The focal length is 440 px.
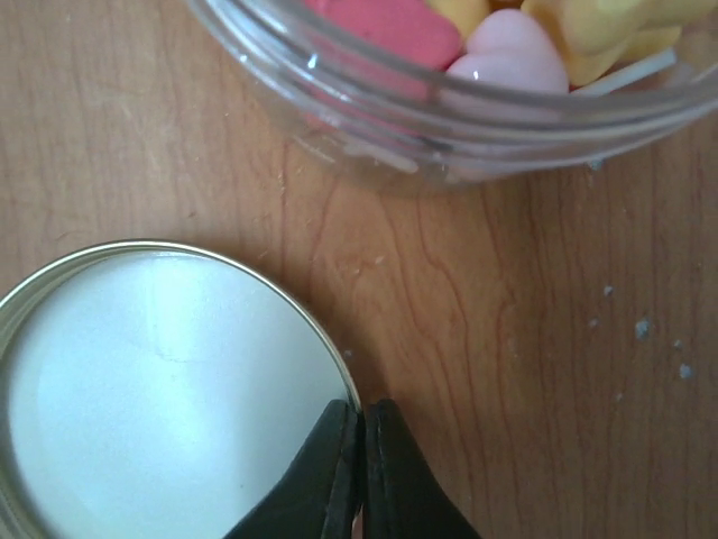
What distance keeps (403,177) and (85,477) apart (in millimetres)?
98

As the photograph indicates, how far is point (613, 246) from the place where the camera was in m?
0.101

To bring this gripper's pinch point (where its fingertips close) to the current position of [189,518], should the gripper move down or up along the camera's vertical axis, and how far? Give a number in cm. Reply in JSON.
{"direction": "down", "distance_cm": 2.3}

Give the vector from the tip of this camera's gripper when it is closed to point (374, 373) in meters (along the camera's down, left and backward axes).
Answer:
(-0.010, -0.002, -0.006)

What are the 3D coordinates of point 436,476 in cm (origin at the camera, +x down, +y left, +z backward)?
(5.0, -1.8, -10.5)

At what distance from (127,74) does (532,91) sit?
0.271 ft

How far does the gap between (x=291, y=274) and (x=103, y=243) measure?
0.039 m

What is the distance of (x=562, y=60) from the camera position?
63mm

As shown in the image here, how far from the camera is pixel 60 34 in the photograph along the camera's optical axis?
0.303ft

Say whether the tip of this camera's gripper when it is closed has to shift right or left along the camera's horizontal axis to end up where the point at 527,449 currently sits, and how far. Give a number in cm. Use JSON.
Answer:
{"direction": "right", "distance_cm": 3.9}

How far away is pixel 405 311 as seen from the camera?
10.1 centimetres

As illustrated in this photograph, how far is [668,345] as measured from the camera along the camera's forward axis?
0.340 ft

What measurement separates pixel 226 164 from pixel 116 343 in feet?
0.152

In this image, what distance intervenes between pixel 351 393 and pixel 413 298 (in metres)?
0.025

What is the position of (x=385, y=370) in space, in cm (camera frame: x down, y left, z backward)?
(2.3, -0.6, -10.2)

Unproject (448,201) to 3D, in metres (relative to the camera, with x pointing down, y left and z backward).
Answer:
(-0.015, -0.020, -0.099)

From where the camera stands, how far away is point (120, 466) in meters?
0.099

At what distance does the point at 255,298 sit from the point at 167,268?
2.0cm

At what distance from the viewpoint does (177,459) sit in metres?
0.099

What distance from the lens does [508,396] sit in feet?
0.340

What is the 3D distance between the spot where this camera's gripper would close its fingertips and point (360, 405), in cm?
0.4

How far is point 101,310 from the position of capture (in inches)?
3.76
